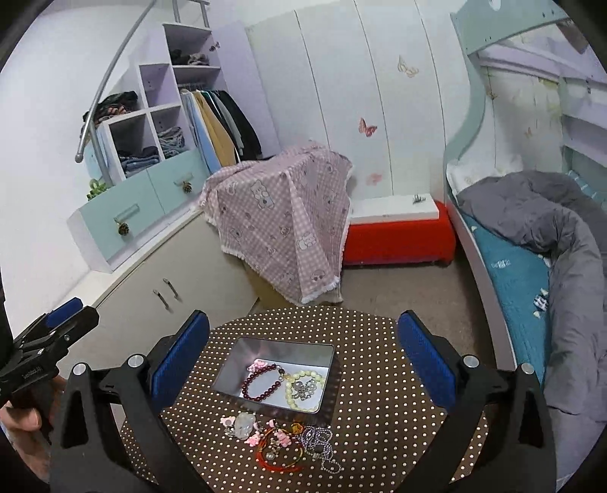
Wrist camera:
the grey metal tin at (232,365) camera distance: 29.1 centimeters
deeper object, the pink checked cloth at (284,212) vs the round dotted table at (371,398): the pink checked cloth
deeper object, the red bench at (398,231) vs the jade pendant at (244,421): the red bench
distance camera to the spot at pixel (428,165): 134.0 centimeters
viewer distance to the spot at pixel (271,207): 100.6 centimeters
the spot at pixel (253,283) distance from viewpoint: 137.4 centimeters
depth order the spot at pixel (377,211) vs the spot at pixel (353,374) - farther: the spot at pixel (377,211)
